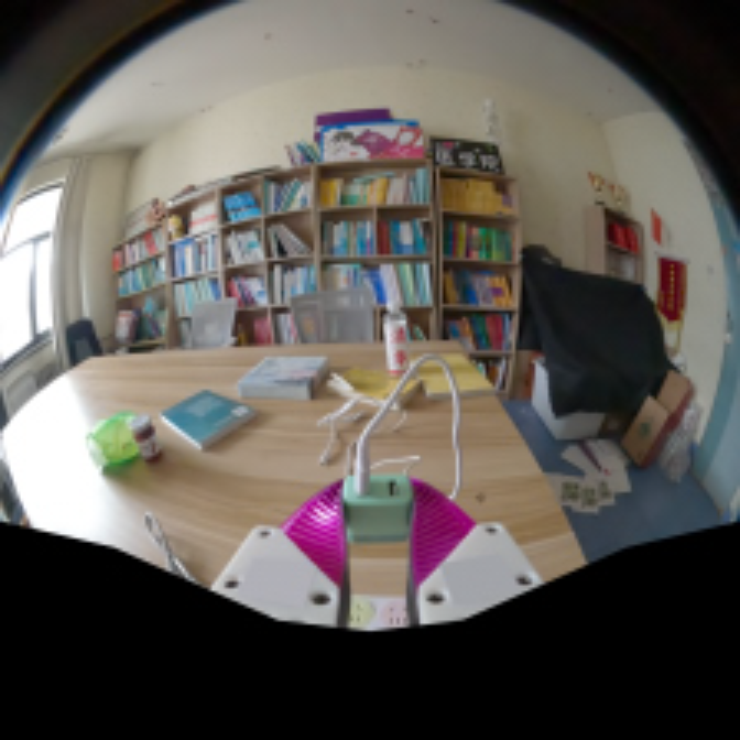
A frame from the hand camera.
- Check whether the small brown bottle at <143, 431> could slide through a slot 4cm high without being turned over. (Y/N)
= N.
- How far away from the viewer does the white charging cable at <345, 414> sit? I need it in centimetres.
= 63.9
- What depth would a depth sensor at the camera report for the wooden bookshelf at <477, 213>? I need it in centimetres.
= 170.6
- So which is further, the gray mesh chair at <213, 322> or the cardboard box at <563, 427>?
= gray mesh chair
